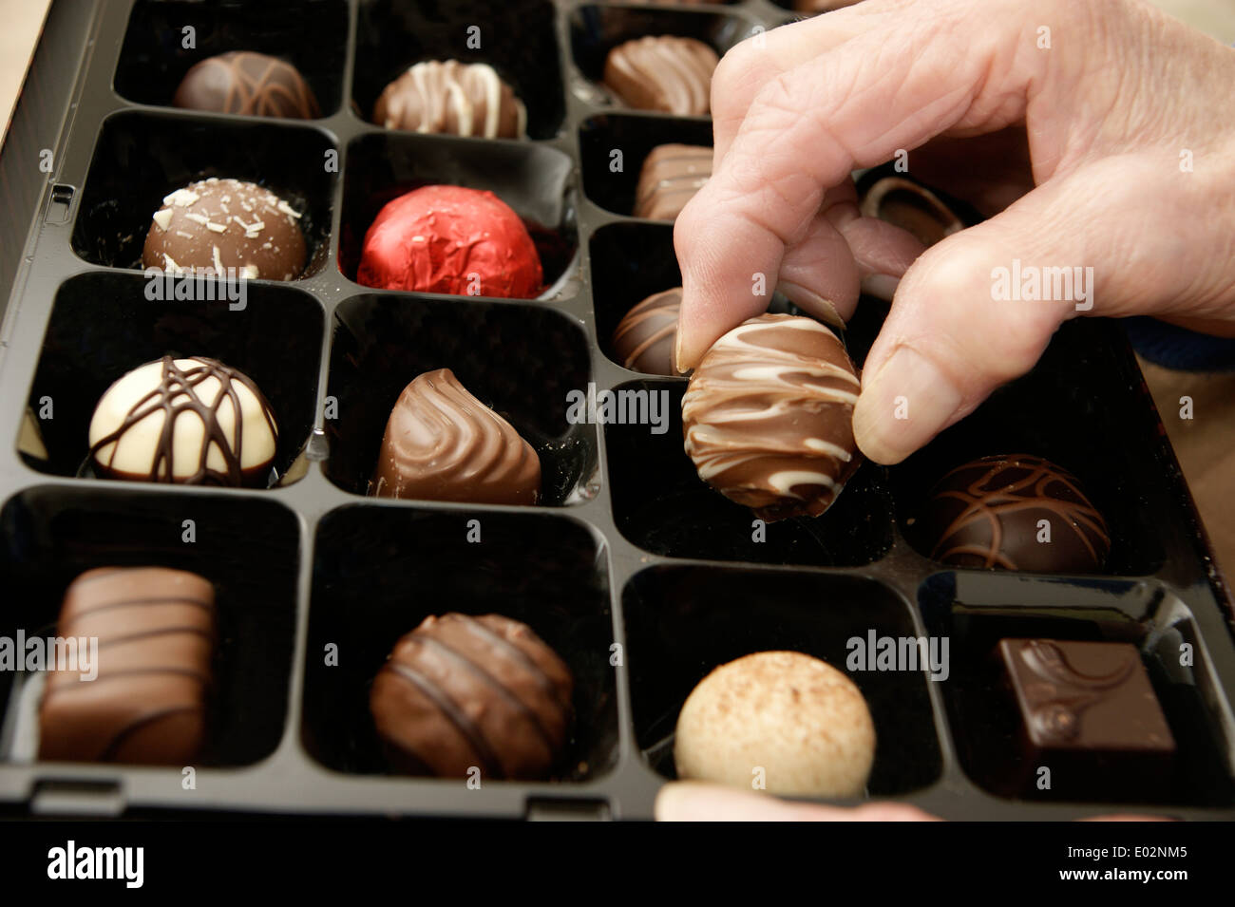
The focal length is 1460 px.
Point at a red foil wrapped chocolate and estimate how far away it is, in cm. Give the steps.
Pixel: (449, 247)
Endpoints: (366, 237), (539, 256)
Apparent size = √((539 - 366)² + (256 - 237)²) = 174 px
Real size ≈ 3.0 cm
Depth = focal length × real size / apparent size = 1460 × 3.0 / 174 = 25.2 cm
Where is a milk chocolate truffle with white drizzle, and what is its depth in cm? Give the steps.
Pixel: (773, 416)
Endpoints: (769, 314), (778, 518)
Apparent size = √((778 - 769)² + (518 - 314)²) = 204 px
Real size ≈ 3.0 cm
Depth = focal length × real size / apparent size = 1460 × 3.0 / 204 = 21.5 cm
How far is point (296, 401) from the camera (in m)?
0.245
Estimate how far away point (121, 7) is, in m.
0.266
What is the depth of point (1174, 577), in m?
0.220
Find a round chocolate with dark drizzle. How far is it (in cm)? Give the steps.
Pixel: (473, 700)
Endpoints: (371, 689), (569, 708)
Apparent size = √((569 - 371)² + (708 - 689)²) = 199 px
Real size ≈ 2.7 cm
Depth = focal length × real size / apparent size = 1460 × 2.7 / 199 = 19.8 cm
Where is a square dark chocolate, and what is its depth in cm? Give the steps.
Pixel: (1086, 711)
Endpoints: (1000, 639), (1156, 770)
Apparent size = √((1156 - 1000)² + (770 - 639)²) = 204 px
Real size ≈ 2.8 cm
Depth = focal length × real size / apparent size = 1460 × 2.8 / 204 = 20.0 cm
